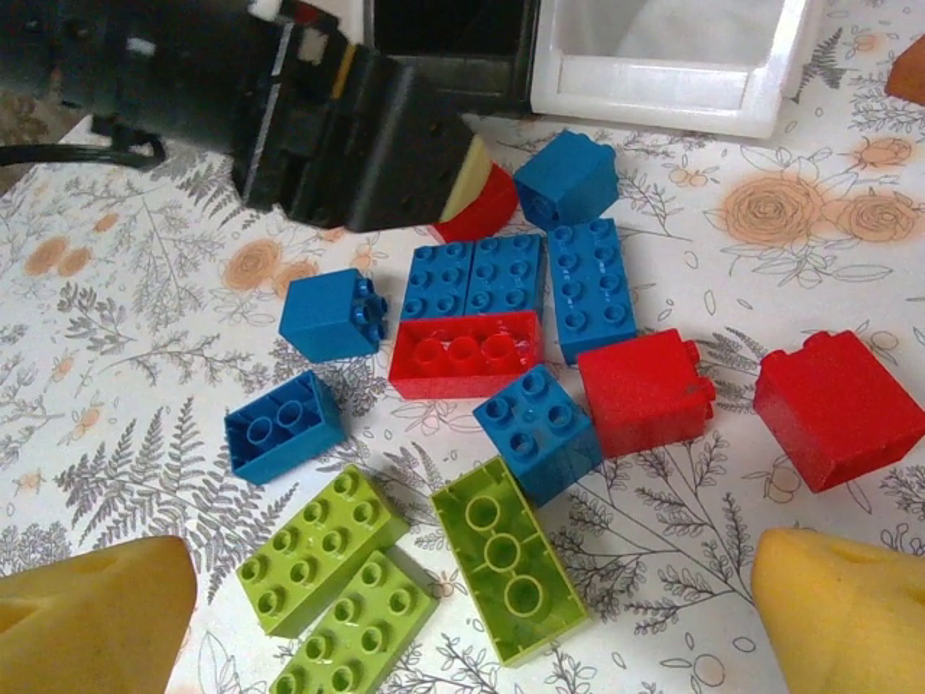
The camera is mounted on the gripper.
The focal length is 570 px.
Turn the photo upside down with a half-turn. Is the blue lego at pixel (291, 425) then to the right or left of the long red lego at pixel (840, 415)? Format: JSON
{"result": "right"}
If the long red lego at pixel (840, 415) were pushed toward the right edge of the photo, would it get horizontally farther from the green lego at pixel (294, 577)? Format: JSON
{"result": "yes"}
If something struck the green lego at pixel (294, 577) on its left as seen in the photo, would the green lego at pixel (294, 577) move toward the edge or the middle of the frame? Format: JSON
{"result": "the middle"}
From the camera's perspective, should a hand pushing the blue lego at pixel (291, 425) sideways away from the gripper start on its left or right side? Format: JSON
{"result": "right"}
